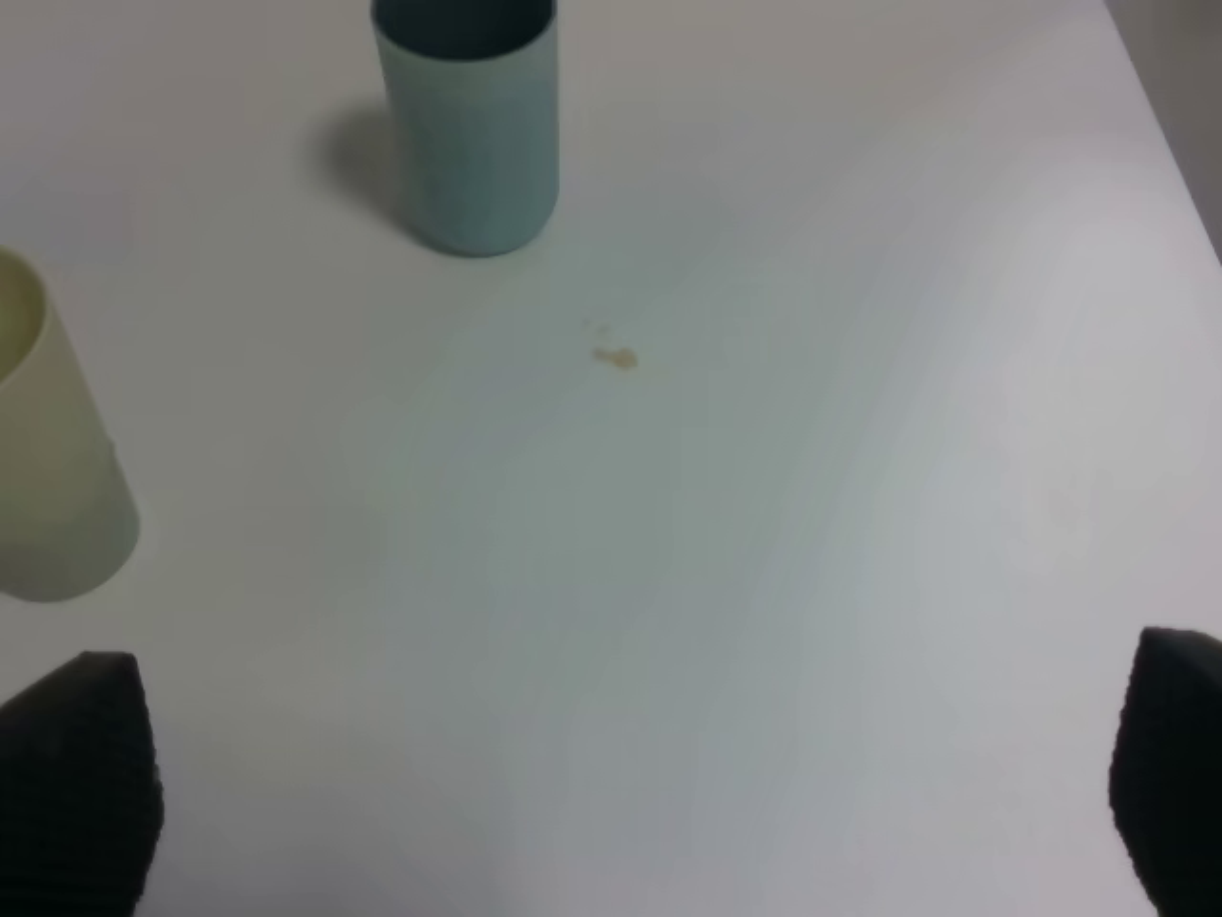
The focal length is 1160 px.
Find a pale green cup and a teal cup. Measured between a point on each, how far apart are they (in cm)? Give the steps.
Pale green cup: at (48, 461), depth: about 34.2 cm
Teal cup: at (468, 119), depth: about 43.0 cm
Offset in the image plane: about 16.8 cm
Depth offset = 43.0 - 34.2 = 8.8 cm
Straight-line distance = sqrt(offset in the image plane^2 + depth offset^2) = sqrt(16.8^2 + 8.8^2) = 19.0 cm
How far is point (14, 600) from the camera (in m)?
0.387
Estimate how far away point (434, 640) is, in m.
0.383
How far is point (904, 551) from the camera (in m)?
0.414
